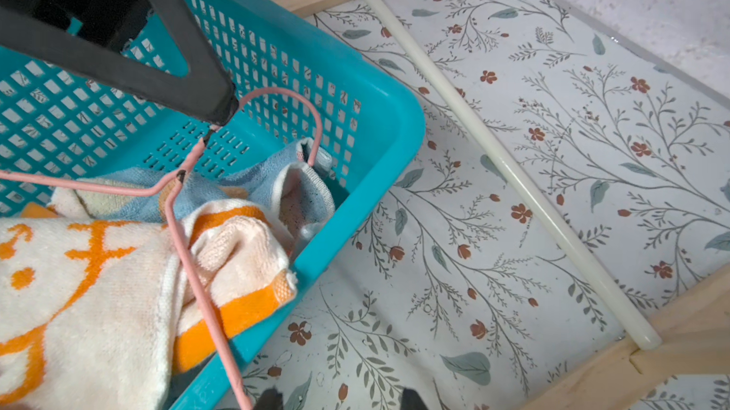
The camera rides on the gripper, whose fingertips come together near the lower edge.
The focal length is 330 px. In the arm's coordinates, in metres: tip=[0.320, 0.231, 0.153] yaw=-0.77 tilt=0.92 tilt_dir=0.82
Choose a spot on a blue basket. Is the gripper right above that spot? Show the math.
Blue basket: at (1, 111)
Going straight down, the gripper lands at: (345, 403)
Gap right in the picture ≈ -0.235 m
Gap up in the picture ≈ 0.163 m
Picture right, in the arm's axes = (cos(yaw), sin(yaw)) = (cos(-0.77), sin(-0.77)) = (0.718, -0.696)
Picture up, in the arm's axes = (-sin(yaw), cos(yaw)) = (0.696, 0.718)
Move = gap right × picture right + gap up × picture up = -0.235 × (0.718, -0.696) + 0.163 × (0.696, 0.718) = (-0.055, 0.281) m
Target = tip + move = (0.320, 0.231) + (-0.055, 0.281) = (0.265, 0.512) m
Length of the move = √((-0.055)² + 0.281²) = 0.286 m
Lined up (within 0.02 m)? 0.286 ≥ 0.02, so no
